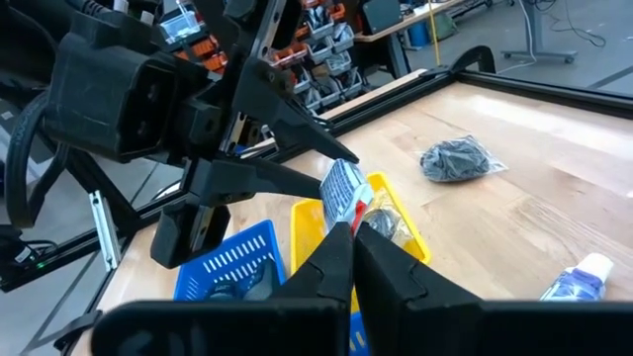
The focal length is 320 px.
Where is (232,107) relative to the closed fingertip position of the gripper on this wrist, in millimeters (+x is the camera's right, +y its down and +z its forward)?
(-55, -57, 60)

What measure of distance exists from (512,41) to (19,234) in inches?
160.73

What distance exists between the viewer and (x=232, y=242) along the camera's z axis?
1.201ft

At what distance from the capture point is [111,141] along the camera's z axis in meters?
0.132

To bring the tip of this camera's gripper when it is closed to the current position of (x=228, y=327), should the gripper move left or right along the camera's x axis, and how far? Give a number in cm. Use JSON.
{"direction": "left", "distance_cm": 2.0}

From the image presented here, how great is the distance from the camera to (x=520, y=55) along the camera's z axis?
2.901 meters

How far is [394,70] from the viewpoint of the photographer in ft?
8.191

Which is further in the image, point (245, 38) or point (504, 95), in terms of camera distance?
point (504, 95)

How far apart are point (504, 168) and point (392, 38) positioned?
2.250 m

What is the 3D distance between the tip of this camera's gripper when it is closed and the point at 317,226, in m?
0.273

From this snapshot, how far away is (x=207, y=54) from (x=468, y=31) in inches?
141.46

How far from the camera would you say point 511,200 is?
32.9cm

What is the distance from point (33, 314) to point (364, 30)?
3071mm

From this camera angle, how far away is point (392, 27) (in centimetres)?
212.1

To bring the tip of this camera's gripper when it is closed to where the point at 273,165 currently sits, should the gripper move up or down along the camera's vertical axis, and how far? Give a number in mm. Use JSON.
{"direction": "up", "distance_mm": 27}

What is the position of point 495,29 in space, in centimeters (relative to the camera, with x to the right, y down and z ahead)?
(217.1, -184.8, 388.4)

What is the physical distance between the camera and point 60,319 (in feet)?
6.789

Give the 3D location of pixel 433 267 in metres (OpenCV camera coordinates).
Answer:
(0.108, 0.081, 0.297)

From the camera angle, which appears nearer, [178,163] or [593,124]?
[178,163]

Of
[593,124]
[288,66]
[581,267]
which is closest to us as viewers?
[581,267]

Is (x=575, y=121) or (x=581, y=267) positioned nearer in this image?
(x=581, y=267)

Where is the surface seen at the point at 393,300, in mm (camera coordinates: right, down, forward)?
(15, 24, 63)

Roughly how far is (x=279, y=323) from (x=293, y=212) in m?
0.327

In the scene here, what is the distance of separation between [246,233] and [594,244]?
324 millimetres

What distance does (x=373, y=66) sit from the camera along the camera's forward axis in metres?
2.571

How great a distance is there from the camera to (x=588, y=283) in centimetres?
21.4

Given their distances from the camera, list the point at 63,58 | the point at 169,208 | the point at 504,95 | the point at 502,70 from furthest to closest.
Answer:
1. the point at 502,70
2. the point at 504,95
3. the point at 169,208
4. the point at 63,58
